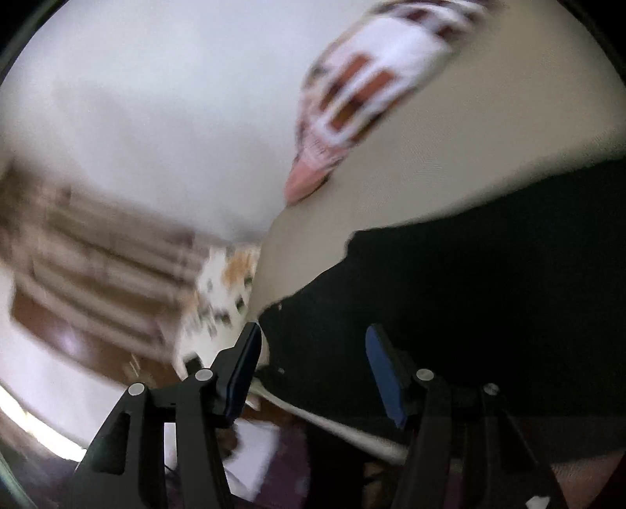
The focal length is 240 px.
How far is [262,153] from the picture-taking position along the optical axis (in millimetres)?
743

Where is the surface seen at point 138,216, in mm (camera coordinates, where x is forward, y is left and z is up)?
(1112, 988, 270)

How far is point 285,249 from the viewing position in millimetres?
638

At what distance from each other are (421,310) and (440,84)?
33.8 cm

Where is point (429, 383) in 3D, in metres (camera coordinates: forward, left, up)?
(0.072, -0.044, -0.044)

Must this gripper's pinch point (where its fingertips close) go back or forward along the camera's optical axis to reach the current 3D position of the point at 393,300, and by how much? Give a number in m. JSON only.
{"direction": "forward", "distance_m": 0.087}

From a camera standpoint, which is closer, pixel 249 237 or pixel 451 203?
pixel 451 203

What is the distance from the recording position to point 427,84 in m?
0.278

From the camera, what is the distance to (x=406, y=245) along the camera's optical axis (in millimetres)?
224

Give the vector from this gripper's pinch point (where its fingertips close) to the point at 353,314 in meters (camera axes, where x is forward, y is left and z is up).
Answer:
(0.130, -0.048, -0.021)

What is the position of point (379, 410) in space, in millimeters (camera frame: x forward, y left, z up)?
(181, -64, -134)

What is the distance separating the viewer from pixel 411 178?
0.268 meters

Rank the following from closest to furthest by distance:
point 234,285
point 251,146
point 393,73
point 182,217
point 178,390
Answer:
1. point 178,390
2. point 393,73
3. point 251,146
4. point 234,285
5. point 182,217

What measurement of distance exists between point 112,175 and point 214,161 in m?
0.652

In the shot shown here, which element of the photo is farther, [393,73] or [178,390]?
[393,73]

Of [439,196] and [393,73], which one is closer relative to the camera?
[439,196]

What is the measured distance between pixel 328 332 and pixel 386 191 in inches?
8.04

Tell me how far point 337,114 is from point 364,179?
0.471ft

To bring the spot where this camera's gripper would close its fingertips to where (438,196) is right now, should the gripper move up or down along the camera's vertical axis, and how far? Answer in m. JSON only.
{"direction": "up", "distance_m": 0.106}

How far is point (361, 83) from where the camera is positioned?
0.325 meters

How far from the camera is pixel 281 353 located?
0.377m

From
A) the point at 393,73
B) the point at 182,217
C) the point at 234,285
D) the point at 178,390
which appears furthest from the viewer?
the point at 182,217

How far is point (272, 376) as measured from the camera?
0.379 meters

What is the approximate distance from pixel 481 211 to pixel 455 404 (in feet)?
0.538

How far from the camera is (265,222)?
1.102 meters

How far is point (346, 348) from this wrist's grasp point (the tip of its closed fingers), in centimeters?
14.1

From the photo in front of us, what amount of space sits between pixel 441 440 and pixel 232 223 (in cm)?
120.0
